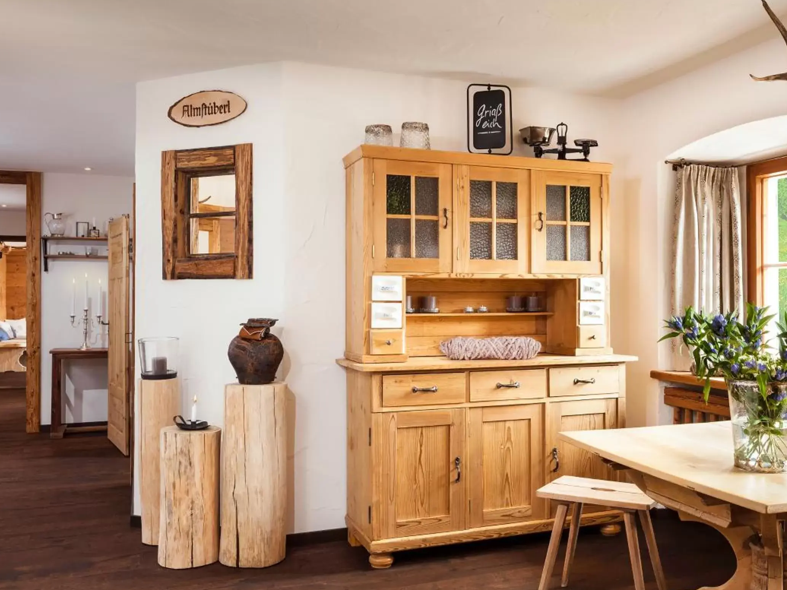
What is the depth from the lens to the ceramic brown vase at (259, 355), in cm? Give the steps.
Opposite edges: (255, 318), (255, 384)
Physical size across the view ~ 33.2 cm
Size in the image = 384 - 318 = 66 px
Focal length ~ 750 px
Distance = focal length * physical size / size in the image = 750 * 33.2 / 66 = 377.3 cm
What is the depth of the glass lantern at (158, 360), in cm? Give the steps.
Opposite edges: (158, 337), (158, 379)
Physical size across the view ~ 23.0 cm
Size in the image = 379 - 337 = 42 px
Distance = focal length * physical size / size in the image = 750 * 23.0 / 42 = 410.7 cm
